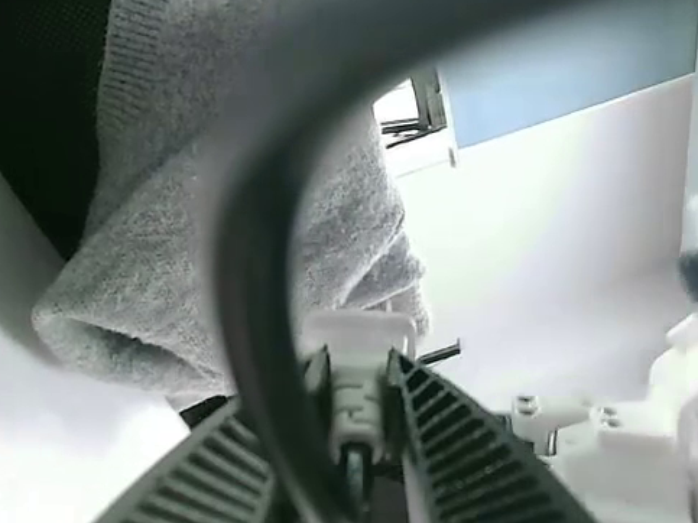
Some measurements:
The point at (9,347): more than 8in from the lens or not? yes
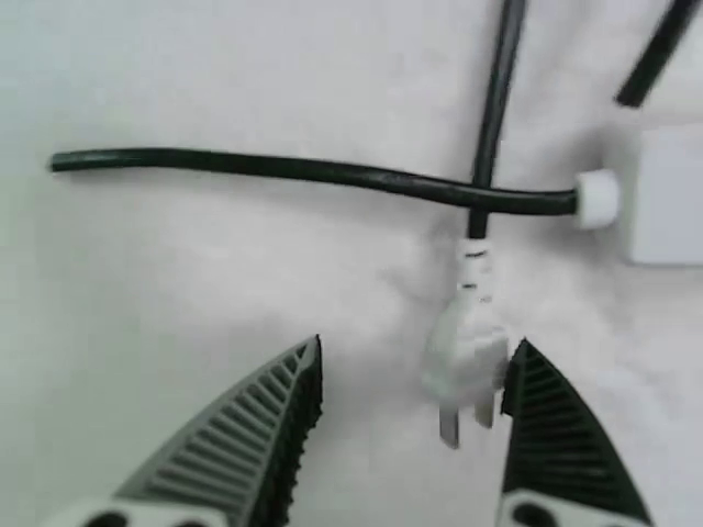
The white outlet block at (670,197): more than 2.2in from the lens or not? yes
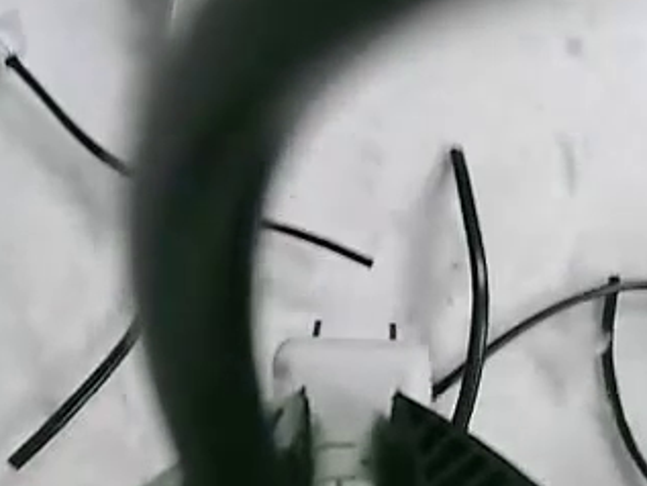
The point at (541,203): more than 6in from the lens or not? yes
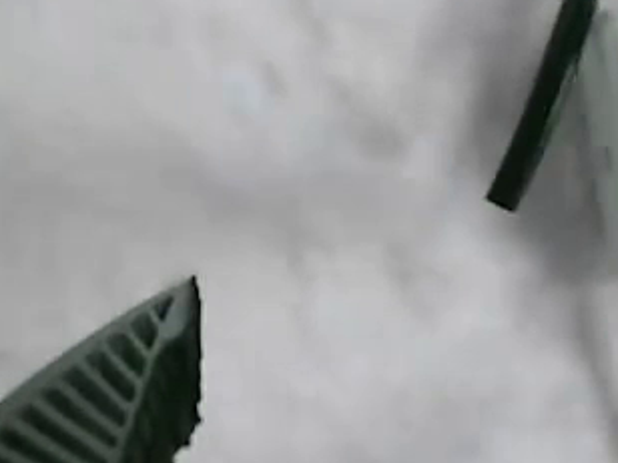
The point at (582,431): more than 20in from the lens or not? no
